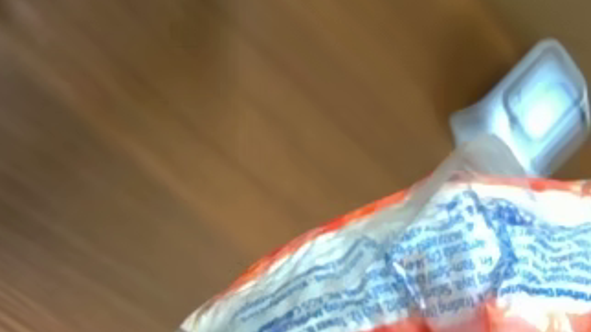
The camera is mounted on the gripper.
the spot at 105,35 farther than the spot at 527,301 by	418 mm
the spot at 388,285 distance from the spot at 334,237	11 mm
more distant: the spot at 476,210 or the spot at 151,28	the spot at 151,28
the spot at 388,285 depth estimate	75 mm
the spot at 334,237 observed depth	82 mm
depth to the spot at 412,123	603 mm
